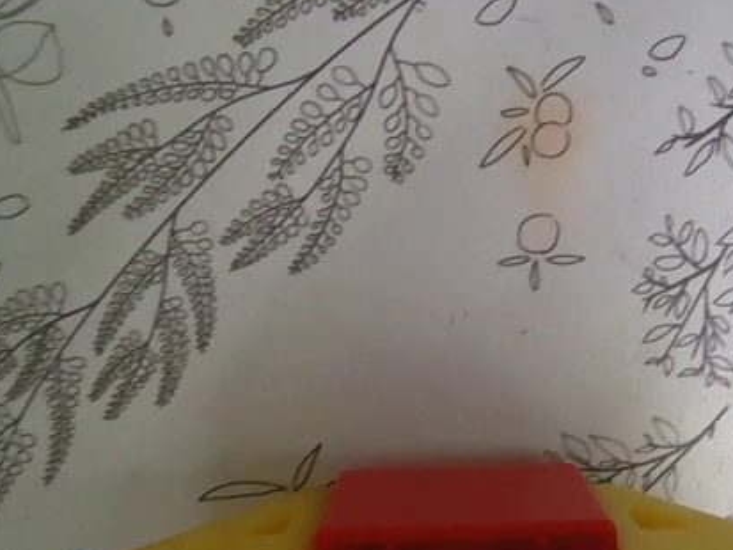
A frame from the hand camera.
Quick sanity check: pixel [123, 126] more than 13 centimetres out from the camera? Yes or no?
no
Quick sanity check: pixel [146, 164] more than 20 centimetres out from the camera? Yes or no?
no
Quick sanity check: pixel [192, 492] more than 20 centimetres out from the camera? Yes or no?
no
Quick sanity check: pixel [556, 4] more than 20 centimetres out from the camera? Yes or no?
no
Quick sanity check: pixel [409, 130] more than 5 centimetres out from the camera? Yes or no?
yes
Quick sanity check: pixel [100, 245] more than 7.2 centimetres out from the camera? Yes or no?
yes
